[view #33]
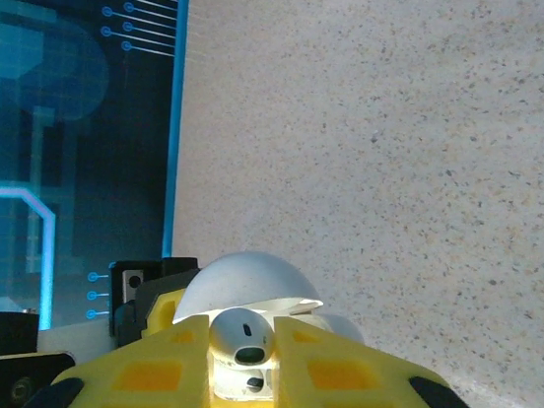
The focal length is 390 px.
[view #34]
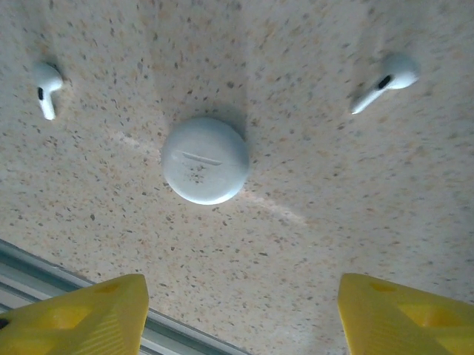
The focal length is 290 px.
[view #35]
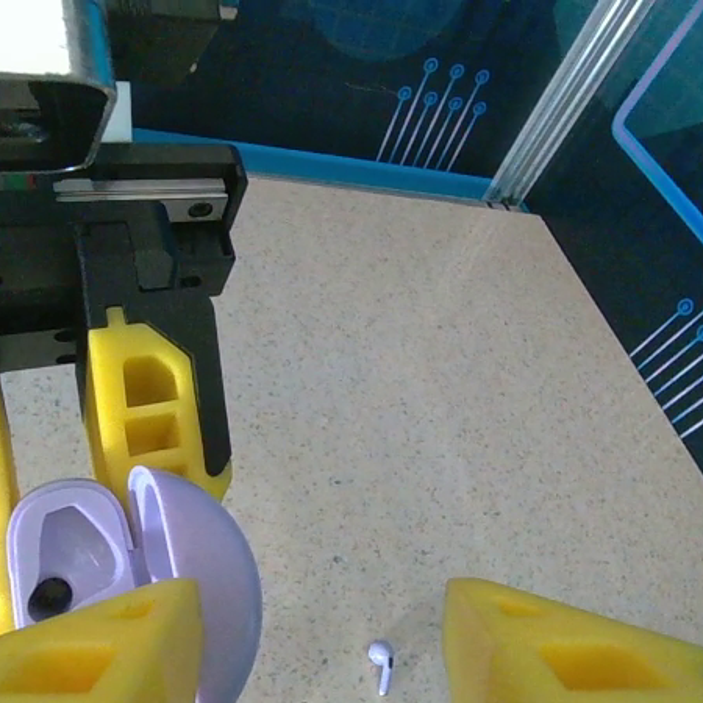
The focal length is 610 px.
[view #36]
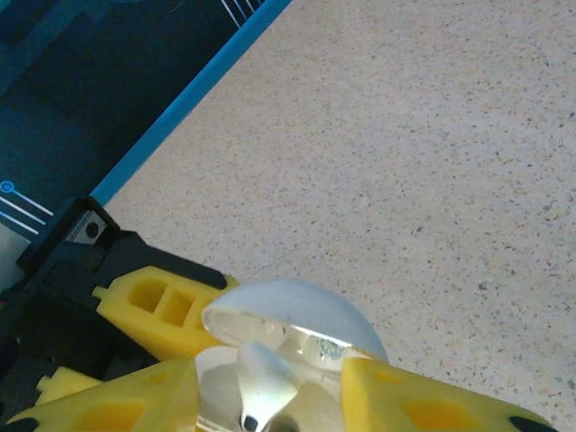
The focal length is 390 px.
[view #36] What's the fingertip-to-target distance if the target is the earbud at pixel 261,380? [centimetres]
0.3
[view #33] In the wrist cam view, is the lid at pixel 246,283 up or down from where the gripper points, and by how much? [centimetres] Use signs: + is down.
-0.7
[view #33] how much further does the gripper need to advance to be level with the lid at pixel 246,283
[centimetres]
1.1
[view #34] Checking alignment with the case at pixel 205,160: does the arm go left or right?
left
